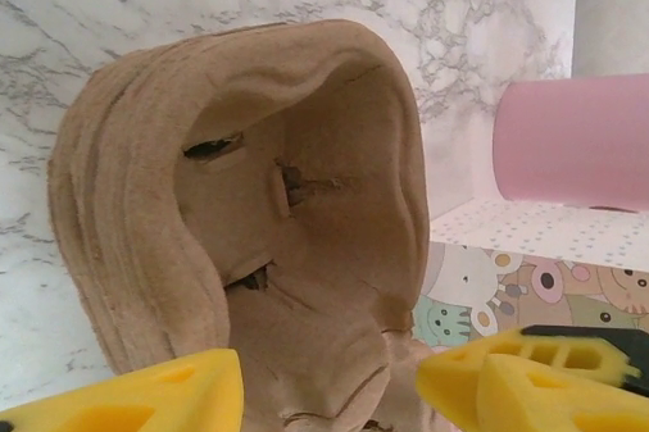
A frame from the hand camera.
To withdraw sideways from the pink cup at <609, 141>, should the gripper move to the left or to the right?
left
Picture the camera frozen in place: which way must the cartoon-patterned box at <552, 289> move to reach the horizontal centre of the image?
left
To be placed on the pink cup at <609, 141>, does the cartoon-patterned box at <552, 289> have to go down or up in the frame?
up
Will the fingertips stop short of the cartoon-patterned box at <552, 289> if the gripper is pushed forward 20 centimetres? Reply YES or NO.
NO
